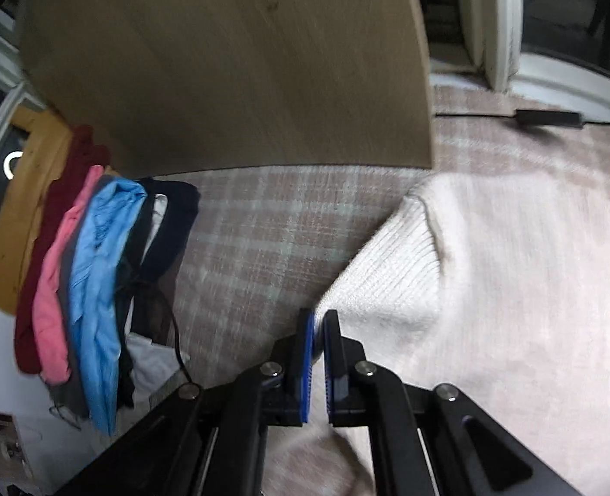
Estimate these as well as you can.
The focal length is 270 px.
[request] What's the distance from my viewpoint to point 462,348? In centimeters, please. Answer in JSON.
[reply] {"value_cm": 13.4}
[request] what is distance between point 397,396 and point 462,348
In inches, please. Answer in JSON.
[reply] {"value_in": 4.1}
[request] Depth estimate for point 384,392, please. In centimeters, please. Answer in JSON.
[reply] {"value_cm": 6.3}
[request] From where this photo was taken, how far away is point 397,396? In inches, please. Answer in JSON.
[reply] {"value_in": 2.4}
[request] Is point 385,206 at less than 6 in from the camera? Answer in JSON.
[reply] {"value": false}
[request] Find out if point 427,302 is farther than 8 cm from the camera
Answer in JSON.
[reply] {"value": true}
